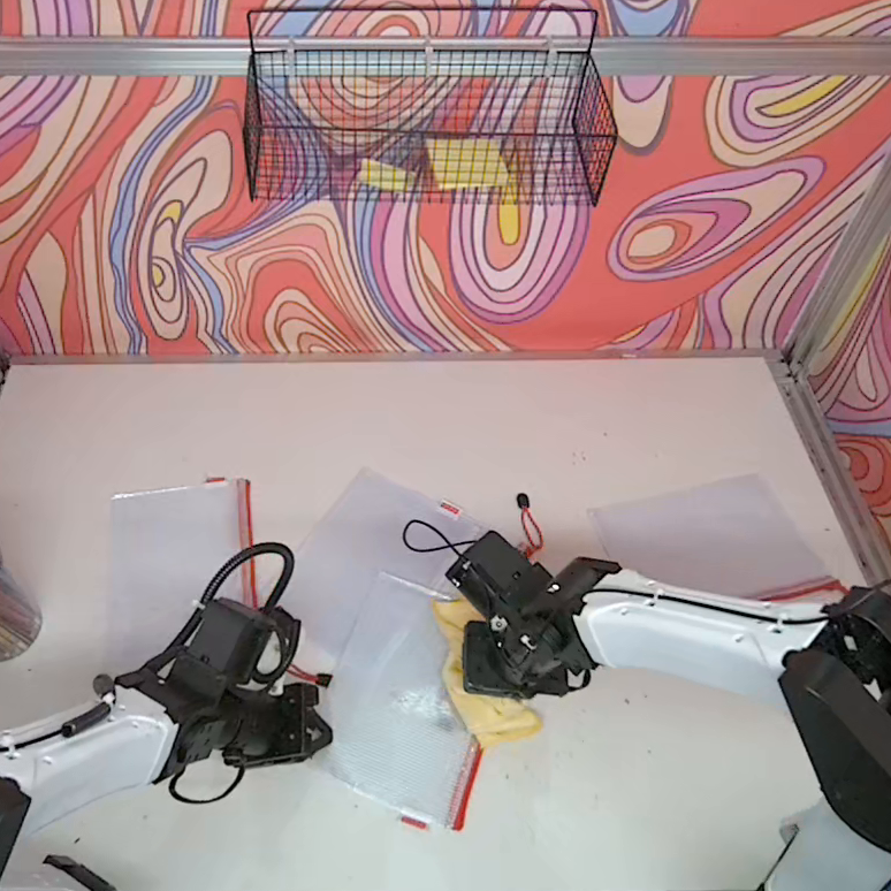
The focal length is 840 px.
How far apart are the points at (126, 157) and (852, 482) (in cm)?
104.2
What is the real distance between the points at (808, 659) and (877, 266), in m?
0.819
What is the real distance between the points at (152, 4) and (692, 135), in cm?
63.8
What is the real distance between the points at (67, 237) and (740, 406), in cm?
95.4
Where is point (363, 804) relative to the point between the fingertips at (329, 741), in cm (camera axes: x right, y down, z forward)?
3.4, 5.1, -2.9
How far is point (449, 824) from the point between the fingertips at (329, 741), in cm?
14.2
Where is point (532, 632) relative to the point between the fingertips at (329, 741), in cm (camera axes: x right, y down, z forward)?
16.6, -16.0, -20.5
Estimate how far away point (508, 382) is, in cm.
125.6
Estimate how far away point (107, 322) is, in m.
1.219
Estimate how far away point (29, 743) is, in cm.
51.6
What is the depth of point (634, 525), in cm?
105.5
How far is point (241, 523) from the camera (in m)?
1.047
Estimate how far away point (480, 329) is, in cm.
124.8
